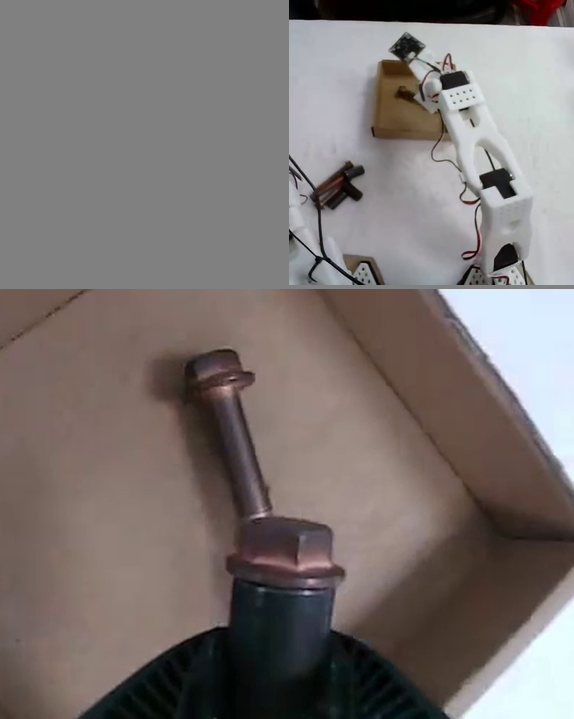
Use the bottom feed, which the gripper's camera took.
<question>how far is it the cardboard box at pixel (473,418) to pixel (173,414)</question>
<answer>About 9.3 cm</answer>
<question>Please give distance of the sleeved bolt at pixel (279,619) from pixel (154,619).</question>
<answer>About 8.8 cm</answer>
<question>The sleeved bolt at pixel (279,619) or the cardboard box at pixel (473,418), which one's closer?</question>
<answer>The sleeved bolt</answer>
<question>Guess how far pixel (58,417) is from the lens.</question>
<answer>About 19.4 cm</answer>
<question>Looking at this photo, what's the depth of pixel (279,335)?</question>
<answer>About 21.4 cm</answer>
